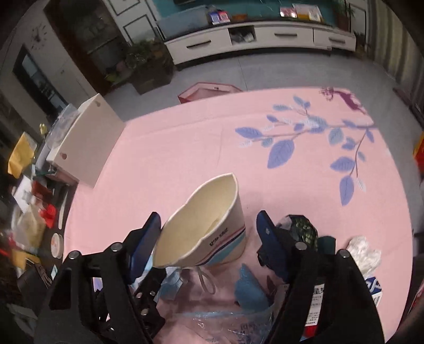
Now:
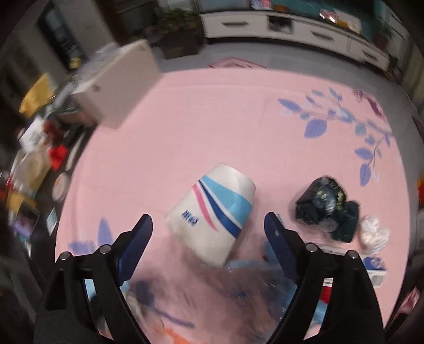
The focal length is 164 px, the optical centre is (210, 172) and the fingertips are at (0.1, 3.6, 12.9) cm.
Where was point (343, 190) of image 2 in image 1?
[313, 227]
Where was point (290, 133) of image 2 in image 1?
[251, 167]
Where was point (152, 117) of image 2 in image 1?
[120, 173]
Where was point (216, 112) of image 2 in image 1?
[174, 159]
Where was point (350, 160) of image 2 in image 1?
[326, 178]
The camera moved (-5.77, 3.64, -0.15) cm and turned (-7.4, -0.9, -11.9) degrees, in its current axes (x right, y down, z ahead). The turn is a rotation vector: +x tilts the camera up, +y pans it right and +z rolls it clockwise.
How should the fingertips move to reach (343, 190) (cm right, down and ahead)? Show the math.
Same point in image 1: (313, 227)
Lens distortion: too large to triangulate
Estimated depth ≈ 13.3 cm
Right of the camera ≈ 14.5 cm
Down from the camera ≈ 2.1 cm
Offset = (right, down, depth) − fingertips = (14.5, 2.1, 13.3) − (0.1, 3.6, 12.9) = (14.4, -1.5, 0.4) cm
Between the fingers? no
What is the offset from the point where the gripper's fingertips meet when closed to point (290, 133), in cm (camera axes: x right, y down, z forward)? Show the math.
Same point in image 1: (251, 167)
Lens distortion: too large to triangulate
Estimated depth ≈ 22.0 cm
Right of the camera ≈ 12.1 cm
Down from the camera ≈ -5.8 cm
Offset = (right, down, depth) − fingertips = (12.1, -5.8, 22.0) − (0.1, 3.6, 12.9) = (12.0, -9.4, 9.1) cm
Between the fingers? no
